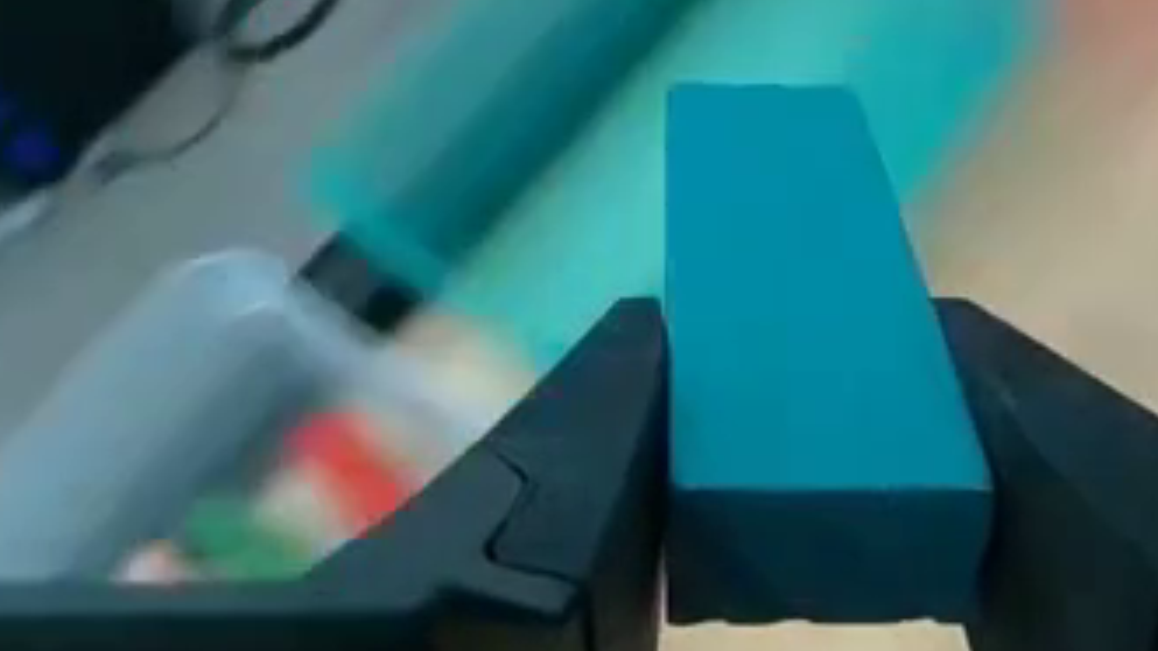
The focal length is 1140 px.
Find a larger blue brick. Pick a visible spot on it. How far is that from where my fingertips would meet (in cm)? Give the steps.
Where the fingertips would meet: at (789, 371), depth: about 11.0 cm
Larger blue brick: at (827, 460), depth: about 8.3 cm
Forward = object depth - fingertip depth = 8.3 - 11.0 = -2.7 cm
Right of the fingertips: about 0.0 cm
Down from the fingertips: about 0.2 cm
Straight-line distance = sqrt(forward^2 + right^2 + down^2) = sqrt((-2.7)^2 + 0.0^2 + 0.2^2) = 2.7 cm
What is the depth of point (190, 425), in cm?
29.5
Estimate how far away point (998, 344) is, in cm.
9.3
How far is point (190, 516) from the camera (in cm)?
30.0
